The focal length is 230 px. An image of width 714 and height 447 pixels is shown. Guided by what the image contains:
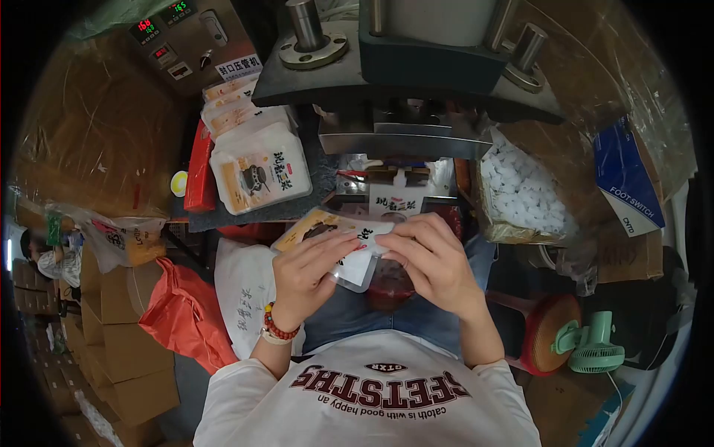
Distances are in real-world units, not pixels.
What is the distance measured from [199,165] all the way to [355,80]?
412 millimetres

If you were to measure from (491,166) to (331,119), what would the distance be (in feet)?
0.98

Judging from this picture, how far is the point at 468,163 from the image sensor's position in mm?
387

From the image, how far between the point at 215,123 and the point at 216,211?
0.599ft

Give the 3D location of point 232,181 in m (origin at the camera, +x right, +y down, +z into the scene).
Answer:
(-0.234, -0.095, 0.386)

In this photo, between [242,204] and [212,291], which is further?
[212,291]

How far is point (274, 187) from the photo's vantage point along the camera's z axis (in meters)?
0.40

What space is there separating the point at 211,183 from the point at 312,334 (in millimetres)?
382

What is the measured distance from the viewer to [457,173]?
0.39 meters

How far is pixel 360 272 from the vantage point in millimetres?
245

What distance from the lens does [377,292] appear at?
0.53m

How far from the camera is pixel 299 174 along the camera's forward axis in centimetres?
39.5

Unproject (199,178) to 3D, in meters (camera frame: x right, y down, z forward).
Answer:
(-0.314, -0.106, 0.377)

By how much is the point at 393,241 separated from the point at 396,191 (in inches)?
6.64

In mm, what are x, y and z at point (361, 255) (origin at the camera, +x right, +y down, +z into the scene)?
(7, 27, 250)

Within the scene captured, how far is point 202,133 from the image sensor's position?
0.39m

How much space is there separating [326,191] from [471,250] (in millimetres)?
391

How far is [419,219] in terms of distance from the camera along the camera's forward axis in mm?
214

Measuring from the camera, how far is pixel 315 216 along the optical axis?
0.35m
